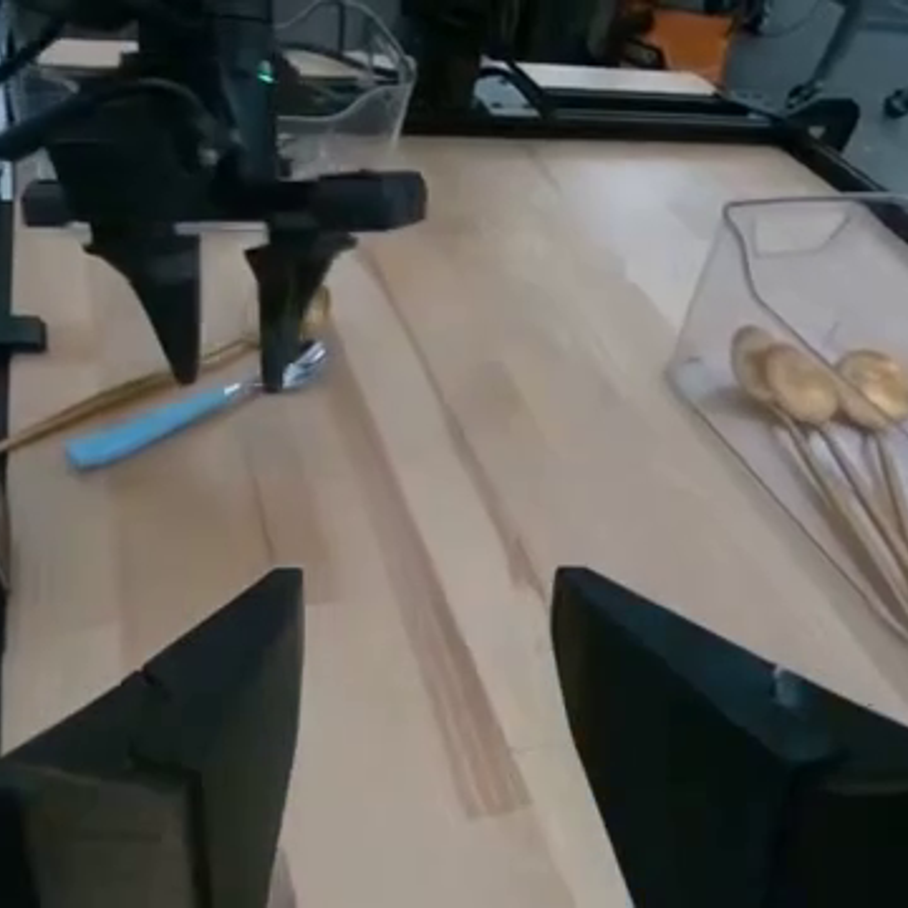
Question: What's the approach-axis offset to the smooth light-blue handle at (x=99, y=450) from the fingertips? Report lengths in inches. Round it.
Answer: 11

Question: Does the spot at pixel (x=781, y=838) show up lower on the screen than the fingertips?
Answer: yes

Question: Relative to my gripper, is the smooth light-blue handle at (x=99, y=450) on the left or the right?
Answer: left

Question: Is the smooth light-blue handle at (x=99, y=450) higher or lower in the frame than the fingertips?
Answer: higher

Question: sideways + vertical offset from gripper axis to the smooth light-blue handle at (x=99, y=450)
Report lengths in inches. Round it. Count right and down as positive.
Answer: (-5, 3)

